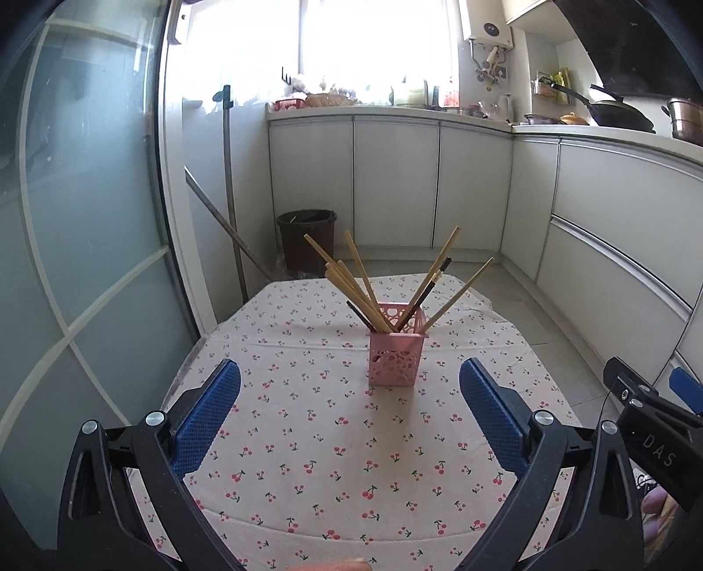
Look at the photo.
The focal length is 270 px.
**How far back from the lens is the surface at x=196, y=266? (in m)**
0.478 meters

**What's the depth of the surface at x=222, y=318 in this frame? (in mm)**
804 millimeters

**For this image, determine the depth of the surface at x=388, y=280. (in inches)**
25.6 inches

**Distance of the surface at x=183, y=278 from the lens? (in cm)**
43.1 centimeters

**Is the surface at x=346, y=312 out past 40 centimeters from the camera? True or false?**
true

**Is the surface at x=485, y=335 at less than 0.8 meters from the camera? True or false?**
true

